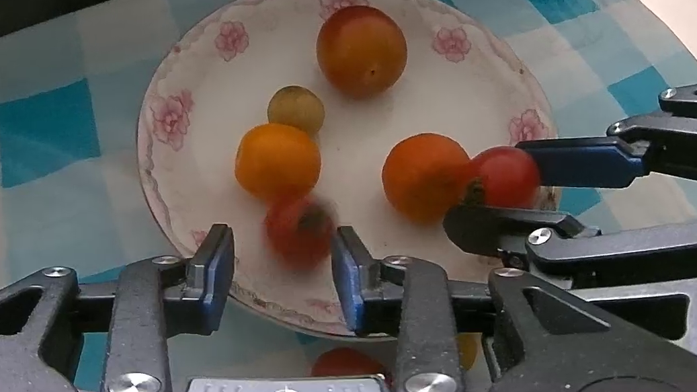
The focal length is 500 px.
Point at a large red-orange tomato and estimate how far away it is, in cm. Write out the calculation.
Position in the image: (361, 51)
Opposite edges: (328, 18), (394, 84)
Size in the image = sqrt((394 - 328)**2 + (84 - 18)**2) = 93 px
Real size ~ 4.3 cm
Distance = focal length * real size / size in the image = 500 * 4.3 / 93 = 23.1 cm
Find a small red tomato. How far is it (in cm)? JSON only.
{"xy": [299, 231], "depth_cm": 17.4}
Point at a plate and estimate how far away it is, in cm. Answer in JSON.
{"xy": [461, 51], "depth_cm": 24.4}
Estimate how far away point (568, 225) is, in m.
0.124
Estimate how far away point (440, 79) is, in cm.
24.7
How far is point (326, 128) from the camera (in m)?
0.234
